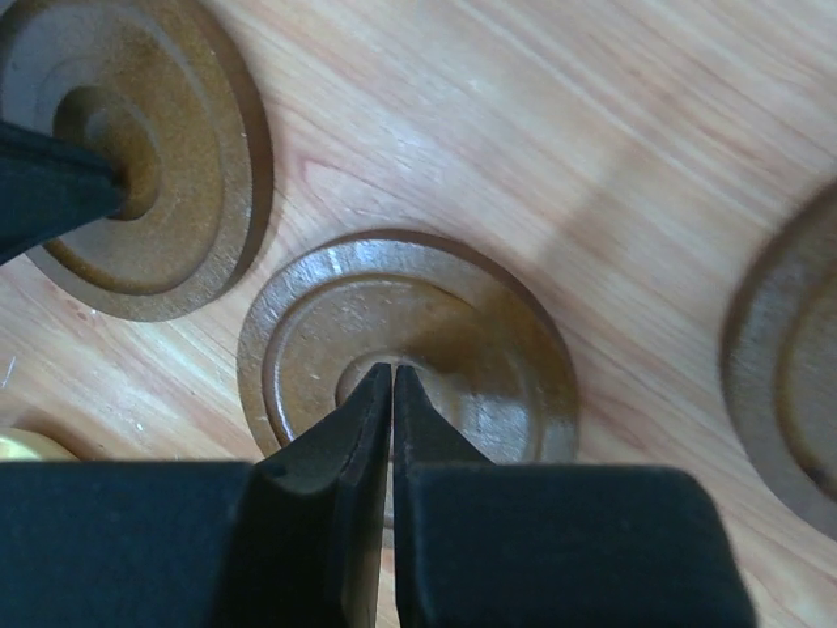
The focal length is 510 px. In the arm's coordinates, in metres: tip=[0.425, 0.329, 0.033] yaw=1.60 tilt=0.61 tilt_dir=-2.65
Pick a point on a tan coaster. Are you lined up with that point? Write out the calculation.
Tan coaster: at (396, 297)
Where the gripper would land if it went straight down: (406, 360)
Offset right in the picture ≈ 0.000 m
Offset up in the picture ≈ 0.023 m
Picture right, in the arm's axes = (cos(yaw), sin(yaw)) = (cos(1.60), sin(1.60)) = (-0.029, 1.000)
Picture up, in the arm's axes = (-sin(yaw), cos(yaw)) = (-1.000, -0.029)
Move = offset right * picture right + offset up * picture up = 0.000 * (-0.029, 1.000) + 0.023 * (-1.000, -0.029) = (-0.023, -0.001) m
New position = tip + move = (0.425, 0.329) + (-0.023, -0.001) = (0.402, 0.328) m
Distance to move = sqrt((-0.023)^2 + (-0.001)^2) = 0.023 m
Lined up (within 0.02 m)? 0.023 >= 0.02, so no
